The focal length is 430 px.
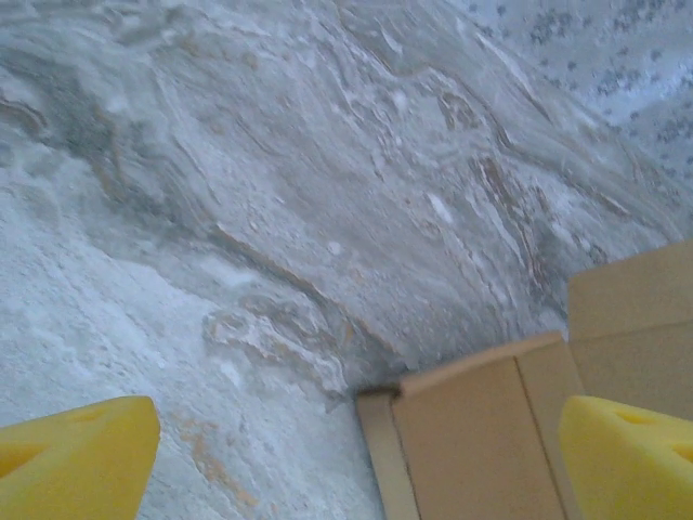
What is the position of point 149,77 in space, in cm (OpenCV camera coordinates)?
(-14.3, -13.0, 29.9)

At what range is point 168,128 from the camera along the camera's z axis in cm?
29.3

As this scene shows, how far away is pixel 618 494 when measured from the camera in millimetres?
74

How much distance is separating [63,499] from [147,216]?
0.230m

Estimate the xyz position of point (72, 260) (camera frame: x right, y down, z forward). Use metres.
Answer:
(-0.162, 0.000, 0.244)

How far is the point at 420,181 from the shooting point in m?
0.378

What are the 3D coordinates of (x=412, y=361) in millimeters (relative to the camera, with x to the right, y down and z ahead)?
(45, 75, 318)

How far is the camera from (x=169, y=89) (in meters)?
0.303

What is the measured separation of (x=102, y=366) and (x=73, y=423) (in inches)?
7.16

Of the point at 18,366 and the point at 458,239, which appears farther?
the point at 458,239

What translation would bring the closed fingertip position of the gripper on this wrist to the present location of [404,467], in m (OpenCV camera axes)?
(0.030, 0.089, 0.162)

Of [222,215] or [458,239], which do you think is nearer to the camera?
[222,215]

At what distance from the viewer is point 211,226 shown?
285 mm

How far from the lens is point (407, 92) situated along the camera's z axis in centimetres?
40.7

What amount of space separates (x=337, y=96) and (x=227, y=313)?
0.211 metres

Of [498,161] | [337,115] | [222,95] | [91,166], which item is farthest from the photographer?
[498,161]

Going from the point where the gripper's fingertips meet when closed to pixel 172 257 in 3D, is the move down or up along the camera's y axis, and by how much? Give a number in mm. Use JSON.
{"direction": "up", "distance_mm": 37}

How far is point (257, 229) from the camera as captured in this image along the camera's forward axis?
0.298m

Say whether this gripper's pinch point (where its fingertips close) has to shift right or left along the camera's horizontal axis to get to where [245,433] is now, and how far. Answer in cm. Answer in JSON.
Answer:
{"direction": "left", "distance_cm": 6.5}

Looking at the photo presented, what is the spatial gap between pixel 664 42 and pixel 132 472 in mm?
627

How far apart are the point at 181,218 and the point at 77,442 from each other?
22.6 centimetres

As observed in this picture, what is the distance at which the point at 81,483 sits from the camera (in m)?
0.070

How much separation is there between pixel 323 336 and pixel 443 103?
0.271 m

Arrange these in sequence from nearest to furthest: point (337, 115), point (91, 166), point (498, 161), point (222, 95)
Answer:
point (91, 166), point (222, 95), point (337, 115), point (498, 161)

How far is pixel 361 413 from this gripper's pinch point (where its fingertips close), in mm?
198

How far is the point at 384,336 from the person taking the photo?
315 millimetres

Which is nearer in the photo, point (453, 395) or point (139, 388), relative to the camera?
point (139, 388)
